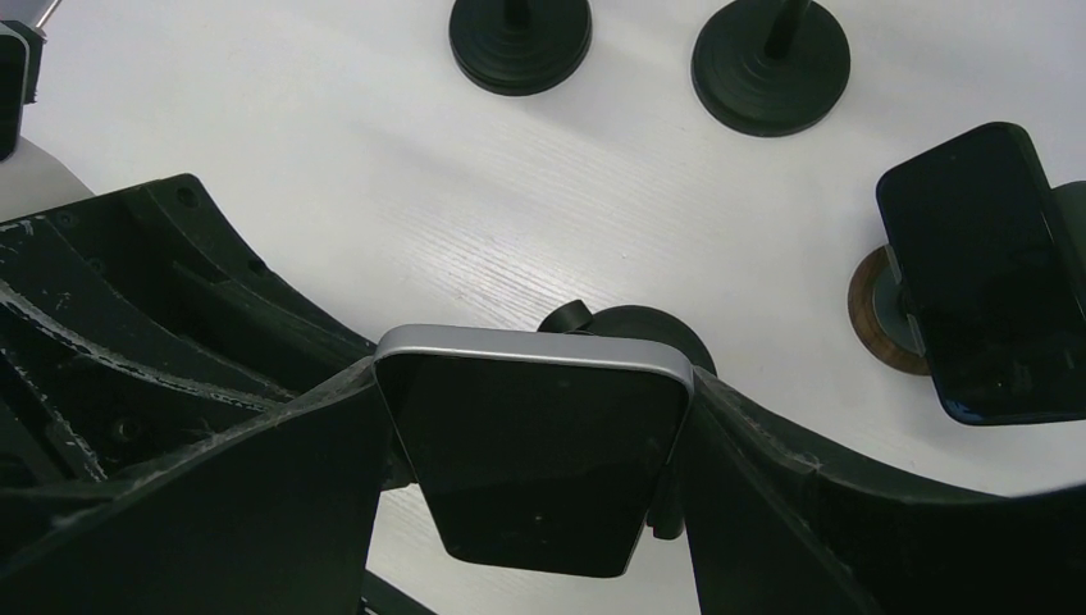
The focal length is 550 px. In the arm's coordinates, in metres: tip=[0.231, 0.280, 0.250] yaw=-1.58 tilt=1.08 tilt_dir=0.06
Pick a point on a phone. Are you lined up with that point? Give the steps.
Phone: pixel (537, 415)
Spot straight below the gripper: (529, 372)
Offset right in the picture ≈ 0.005 m
Offset up in the picture ≈ -0.012 m
Picture right, in the arm's axes = (cos(yaw), sin(yaw)) = (cos(-1.58), sin(-1.58)) = (-0.009, -1.000)
Picture up, in the arm's axes = (-sin(yaw), cos(yaw)) = (1.000, -0.009)
Move = offset right * picture right + offset up * picture up = 0.005 * (-0.009, -1.000) + (-0.012) * (1.000, -0.009) = (-0.012, -0.005) m
Goal = tip + move = (0.231, 0.280) + (-0.012, -0.005) = (0.219, 0.275) m
Length of the move = sqrt((-0.012)^2 + (-0.005)^2) = 0.013 m
Lined up (within 0.02 m)? 0.013 < 0.02, so yes
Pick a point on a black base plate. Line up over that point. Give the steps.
Black base plate: pixel (518, 60)
Spot straight below the gripper: (529, 372)
Offset right in the picture ≈ -0.043 m
Offset up in the picture ≈ 0.254 m
Picture right, in the arm's axes = (cos(yaw), sin(yaw)) = (cos(-1.58), sin(-1.58)) = (-0.009, -1.000)
Picture up, in the arm's axes = (-sin(yaw), cos(yaw)) = (1.000, -0.009)
Move = offset right * picture right + offset up * picture up = -0.043 * (-0.009, -1.000) + 0.254 * (1.000, -0.009) = (0.254, 0.041) m
Goal = tip + move = (0.231, 0.280) + (0.254, 0.041) = (0.485, 0.321) m
Length of the move = sqrt(0.254^2 + 0.041^2) = 0.257 m
Already lined up (within 0.02 m)? 0.257 >= 0.02, so no
